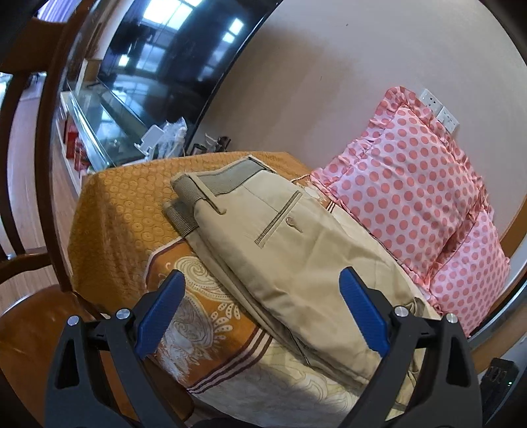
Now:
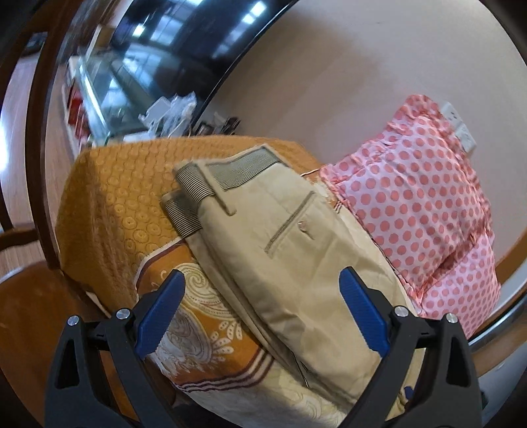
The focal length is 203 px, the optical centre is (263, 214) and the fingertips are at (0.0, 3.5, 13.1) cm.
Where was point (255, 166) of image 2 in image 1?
[243, 174]
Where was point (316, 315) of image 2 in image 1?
[309, 297]
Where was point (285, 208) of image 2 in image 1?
[272, 207]
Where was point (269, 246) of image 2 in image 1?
[259, 239]
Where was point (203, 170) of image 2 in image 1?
[195, 180]
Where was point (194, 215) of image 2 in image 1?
[191, 217]
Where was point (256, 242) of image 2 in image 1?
[246, 234]
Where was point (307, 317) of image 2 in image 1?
[300, 297]
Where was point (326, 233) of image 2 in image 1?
[314, 226]
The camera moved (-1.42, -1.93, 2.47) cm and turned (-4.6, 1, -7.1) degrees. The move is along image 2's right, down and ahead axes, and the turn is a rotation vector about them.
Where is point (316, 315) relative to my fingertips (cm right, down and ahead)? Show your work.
Match in image 1: (309, 297)
Lens distortion: too large to triangulate
Estimated depth: about 15.1 cm
Right of the camera: about 4.4 cm
Down from the camera: about 8.5 cm
From the fingertips = (right, down, depth) - fingertips = (4.4, 8.5, 15.1) - (0.0, 3.5, 13.1) = (4.4, 5.0, 2.0) cm
If I closed now, would that point be between the fingertips? no
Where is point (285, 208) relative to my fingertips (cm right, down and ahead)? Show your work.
Match in image 1: (272, 207)
Lens distortion: small
With the camera's turn undone = (272, 207) rotated by (4.6, -1, 7.1) degrees = (270, 192)
Parallax in y = 192 - 208 = -16 px
Pixels from centre = 192 - 214 = -22 px
Depth = (focal length * move down - pixels from centre * move ahead) / parallax = (203 * (-1.93) - (-22) * 2.47) / (-16) = (-391.79 - (-54.34)) / (-16) = -337.45 / (-16) = 21.1 cm
Right of the camera = (x - centre x) * depth / focal length = (285 - 263) * 21.1 / 203 = 2.3 cm
Down from the camera = (y - centre y) * depth / focal length = (208 - 214) * 21.1 / 203 = -0.6 cm
From the fingertips = (right, down, depth) - fingertips = (2.3, -0.6, 21.1) - (0.0, 3.5, 13.1) = (2.3, -4.1, 8.0) cm
If I closed now, would that point be between the fingertips? no
